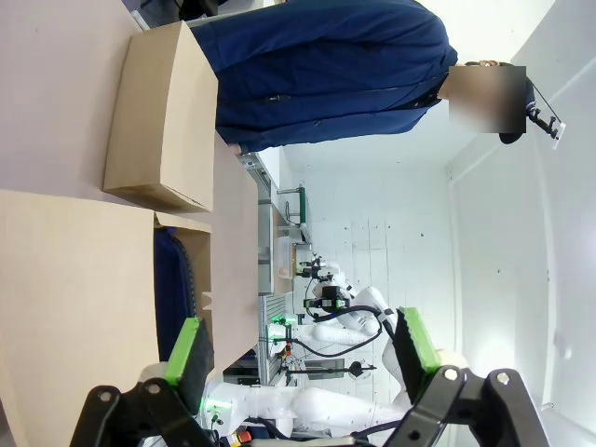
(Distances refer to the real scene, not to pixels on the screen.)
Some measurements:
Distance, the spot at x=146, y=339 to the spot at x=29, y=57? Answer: From the spot at x=146, y=339 to the spot at x=29, y=57 it is 31.4 cm.
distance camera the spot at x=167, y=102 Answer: The camera sees the spot at x=167, y=102 at a depth of 36.0 cm.
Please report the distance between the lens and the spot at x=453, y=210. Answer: The picture puts the spot at x=453, y=210 at a depth of 365.6 cm.
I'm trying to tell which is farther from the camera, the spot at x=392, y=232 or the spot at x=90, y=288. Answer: When the spot at x=392, y=232 and the spot at x=90, y=288 are compared by camera distance, the farther is the spot at x=392, y=232.
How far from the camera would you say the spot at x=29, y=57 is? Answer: The spot at x=29, y=57 sits 21.8 cm from the camera.
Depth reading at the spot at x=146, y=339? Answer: In this image, the depth of the spot at x=146, y=339 is roughly 31.6 cm.
